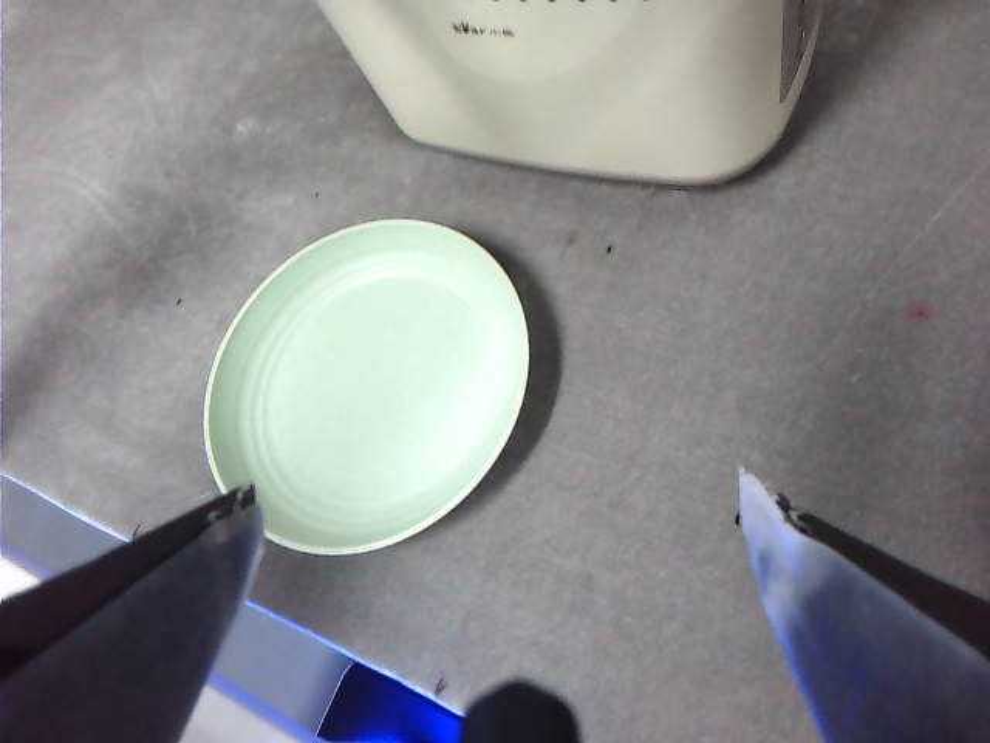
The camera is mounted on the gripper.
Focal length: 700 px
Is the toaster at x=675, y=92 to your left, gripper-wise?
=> No.
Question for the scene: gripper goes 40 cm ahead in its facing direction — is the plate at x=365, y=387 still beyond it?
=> No.
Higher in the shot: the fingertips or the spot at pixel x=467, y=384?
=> The spot at pixel x=467, y=384.
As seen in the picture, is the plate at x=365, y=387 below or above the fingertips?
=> Above.
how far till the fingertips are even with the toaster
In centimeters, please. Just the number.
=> 22
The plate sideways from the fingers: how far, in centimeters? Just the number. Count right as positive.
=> -8
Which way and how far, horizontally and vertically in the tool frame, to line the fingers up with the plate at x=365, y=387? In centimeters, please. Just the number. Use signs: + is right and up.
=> (-8, -8)
